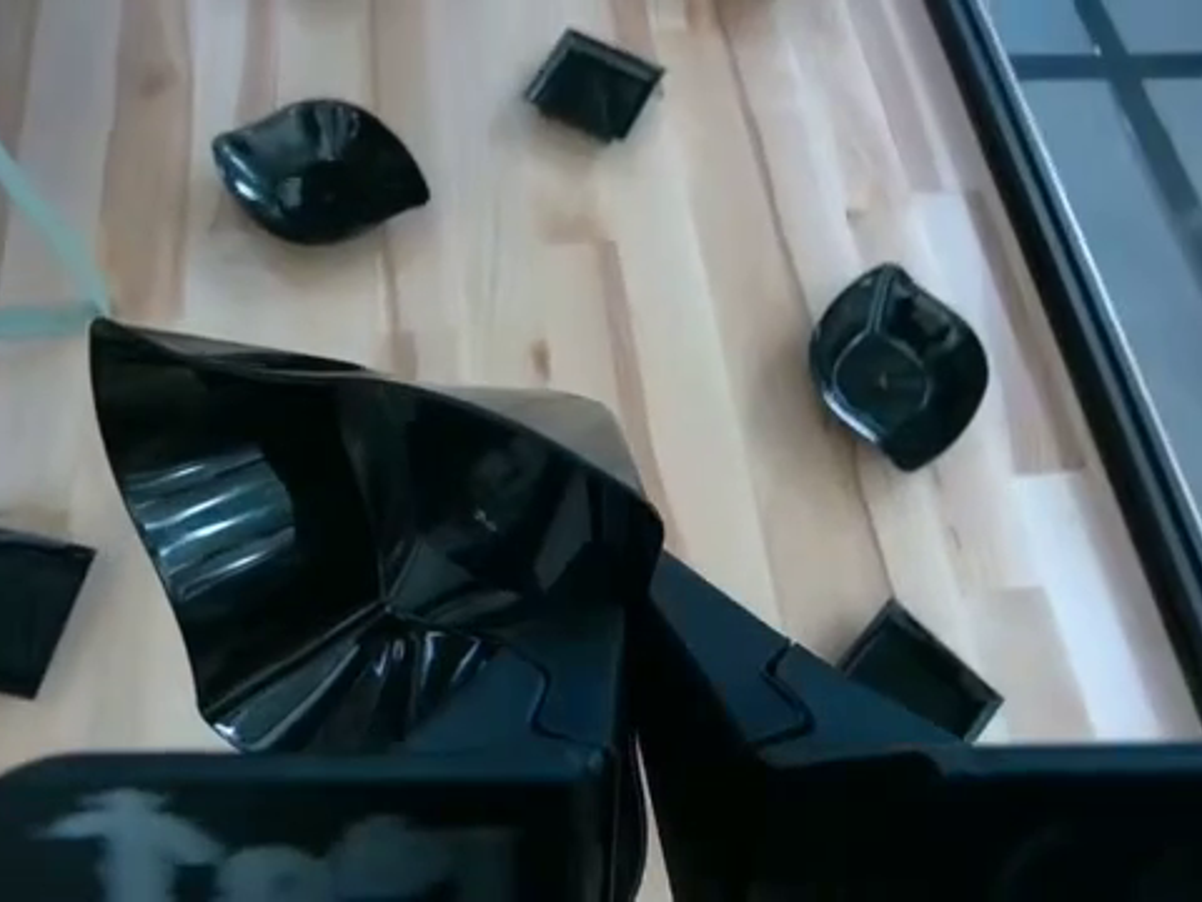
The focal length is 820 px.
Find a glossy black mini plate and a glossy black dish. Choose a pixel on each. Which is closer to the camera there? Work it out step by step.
Glossy black mini plate: pixel (1, 585), depth ~ 33.1 cm
Glossy black dish: pixel (319, 166), depth ~ 40.5 cm
Comparison: 33.1 < 40.5
Closer to the camera: glossy black mini plate
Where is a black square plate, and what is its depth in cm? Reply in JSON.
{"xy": [897, 662], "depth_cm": 35.2}
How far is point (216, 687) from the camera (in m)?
0.139
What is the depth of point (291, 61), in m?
0.458
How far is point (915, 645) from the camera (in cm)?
35.4
